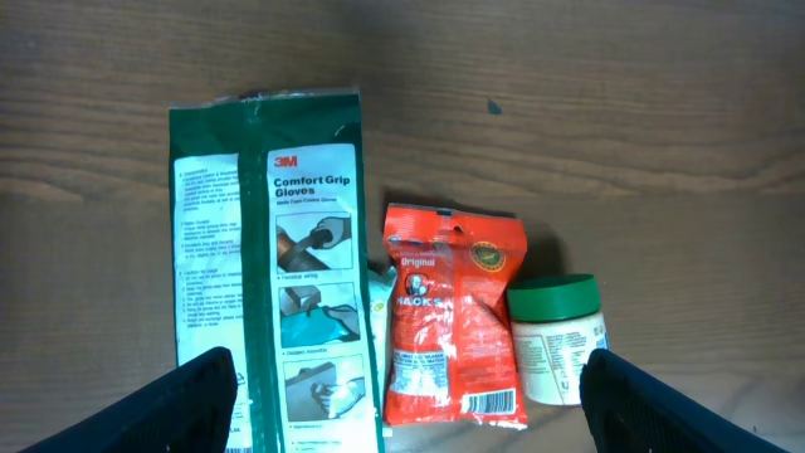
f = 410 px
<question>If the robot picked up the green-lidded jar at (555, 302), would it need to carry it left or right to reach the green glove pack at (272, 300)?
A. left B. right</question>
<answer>A</answer>
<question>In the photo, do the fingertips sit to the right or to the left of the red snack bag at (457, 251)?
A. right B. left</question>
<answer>B</answer>
